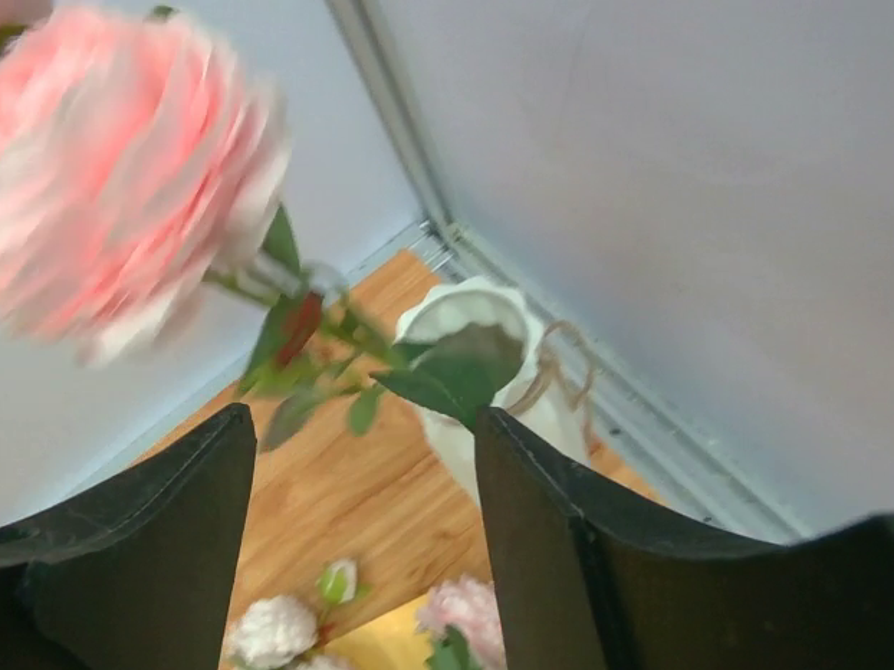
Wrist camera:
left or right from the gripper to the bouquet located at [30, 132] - Left
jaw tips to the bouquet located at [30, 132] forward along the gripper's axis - 2.5 centimeters
